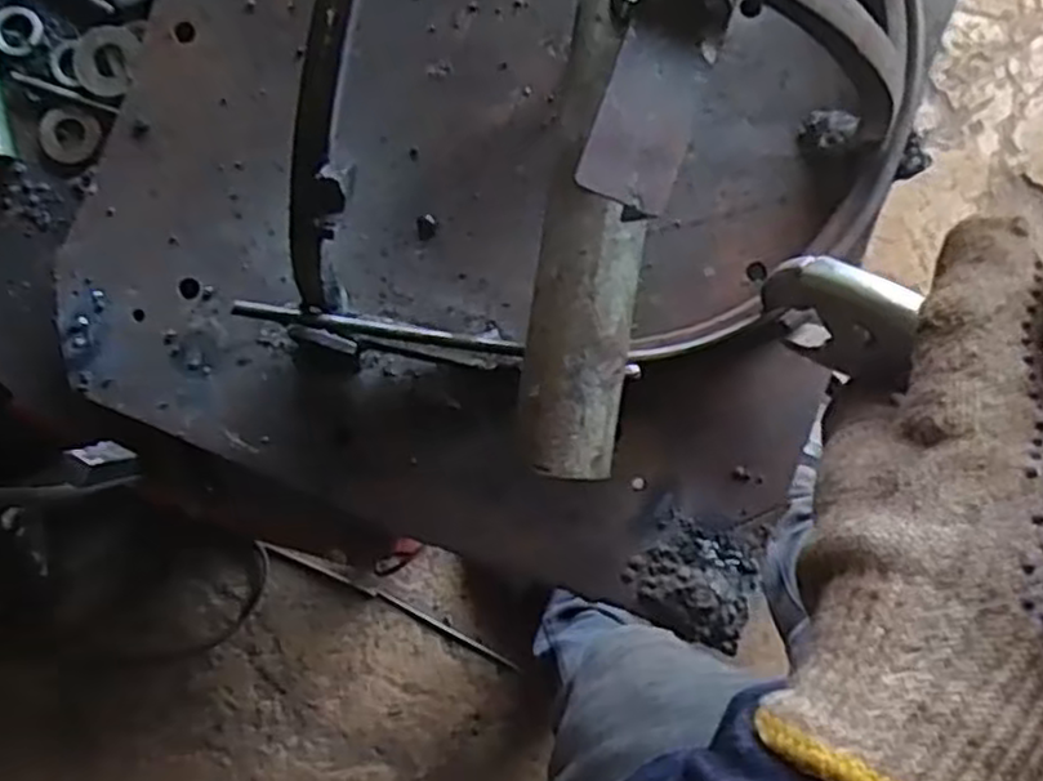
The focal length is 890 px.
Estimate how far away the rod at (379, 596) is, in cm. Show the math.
Opposite edges: (270, 544), (519, 666)
Real size ≈ 36.0 cm
Apparent size = √((519 − 270)² + (666 − 544)²) = 277 px
Depth = focal length × real size ÷ apparent size = 890 × 36.0 ÷ 277 = 115.7 cm
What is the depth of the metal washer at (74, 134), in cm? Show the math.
Opposite edges: (37, 136), (103, 136)
Real size ≈ 2.6 cm
Apparent size = 103 − 37 = 66 px
Depth = focal length × real size ÷ apparent size = 890 × 2.6 ÷ 66 = 35.1 cm
